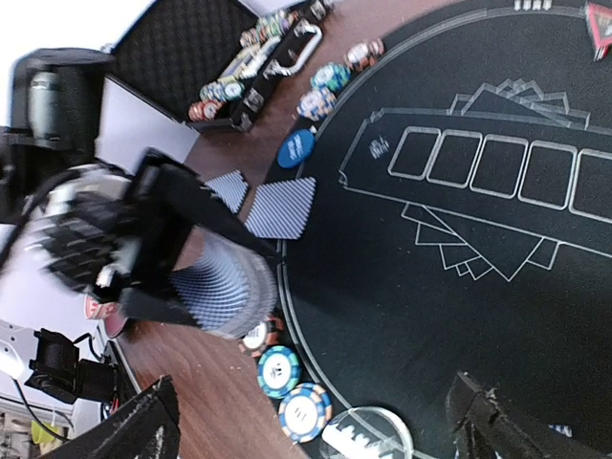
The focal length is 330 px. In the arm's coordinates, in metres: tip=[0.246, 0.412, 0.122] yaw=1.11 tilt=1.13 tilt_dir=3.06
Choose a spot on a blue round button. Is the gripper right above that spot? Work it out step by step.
Blue round button: at (296, 148)
Spot straight below the gripper: (431, 397)
Offset right in the image ≈ -0.094 m
Offset up in the image ≈ 0.252 m
Image right, in the arm's axes = (cos(yaw), sin(yaw)) = (cos(1.11), sin(1.11)) = (0.445, 0.896)
Image up, in the arm's axes = (-sin(yaw), cos(yaw)) = (-0.896, 0.445)
Move = offset right * image right + offset up * image up = -0.094 * (0.445, 0.896) + 0.252 * (-0.896, 0.445) = (-0.268, 0.028) m
Target = tip + move = (0.246, 0.412) + (-0.268, 0.028) = (-0.022, 0.440) m
Length of the move = sqrt((-0.268)^2 + 0.028^2) = 0.269 m
Lined up (within 0.02 m)? 0.269 >= 0.02, so no
